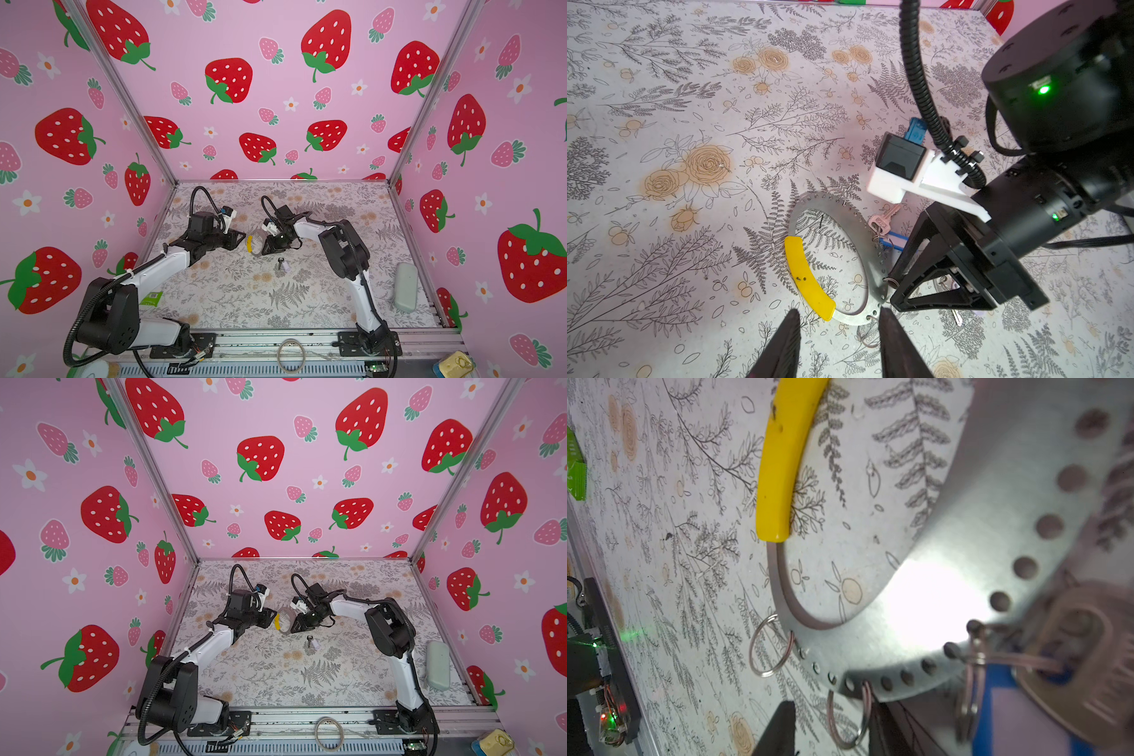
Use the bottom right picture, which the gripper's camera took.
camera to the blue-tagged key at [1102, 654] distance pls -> 0.057 metres.
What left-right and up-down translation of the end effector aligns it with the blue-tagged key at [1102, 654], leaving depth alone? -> 0.053 metres right / 0.045 metres up.
